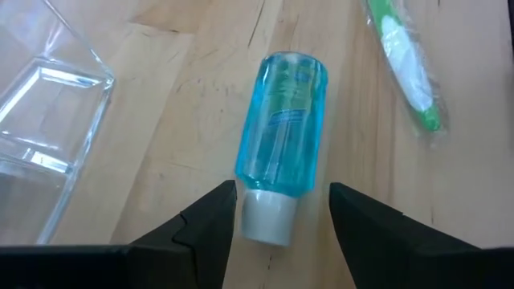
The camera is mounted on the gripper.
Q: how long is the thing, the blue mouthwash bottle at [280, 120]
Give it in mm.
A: 88 mm
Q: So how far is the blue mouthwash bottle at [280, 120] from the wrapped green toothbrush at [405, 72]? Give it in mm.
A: 76 mm
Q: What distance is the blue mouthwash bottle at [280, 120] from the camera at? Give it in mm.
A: 114 mm
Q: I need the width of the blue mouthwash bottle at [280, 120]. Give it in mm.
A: 35 mm
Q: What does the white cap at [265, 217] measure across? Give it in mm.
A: 23 mm
